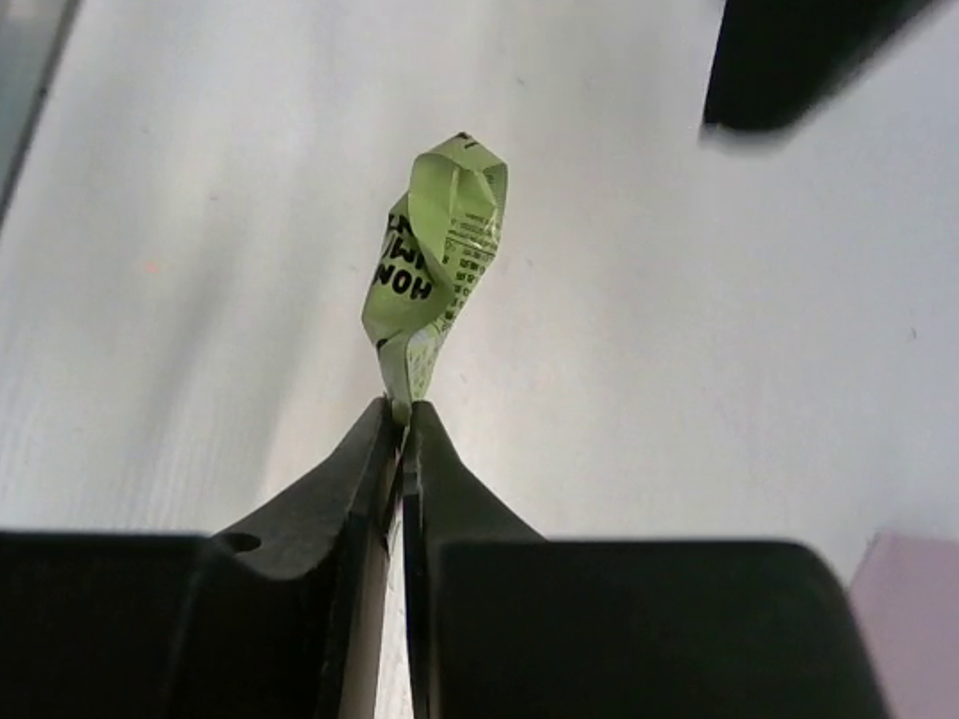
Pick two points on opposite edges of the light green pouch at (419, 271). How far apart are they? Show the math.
Physical size ≈ 2.0 cm
Edge pixels: (381, 252), (467, 296)
Size in the image = √((467 - 381)² + (296 - 252)²) = 97 px
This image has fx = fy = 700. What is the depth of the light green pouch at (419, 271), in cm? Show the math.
Distance = focal length · physical size / size in the image = 700 · 2.0 / 97 = 14.4 cm
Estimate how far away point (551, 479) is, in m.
0.34
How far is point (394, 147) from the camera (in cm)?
33.3
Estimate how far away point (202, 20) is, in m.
0.30
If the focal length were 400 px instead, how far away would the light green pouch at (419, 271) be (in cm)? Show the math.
Distance = focal length · physical size / size in the image = 400 · 2.0 / 97 = 8.2 cm
